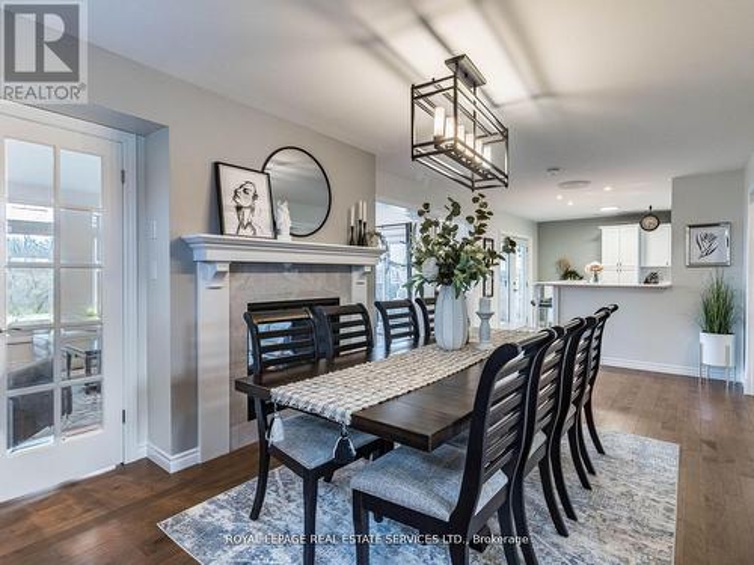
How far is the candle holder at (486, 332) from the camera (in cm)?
251.8
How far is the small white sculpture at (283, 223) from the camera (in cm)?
304.5
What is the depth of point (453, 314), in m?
2.36
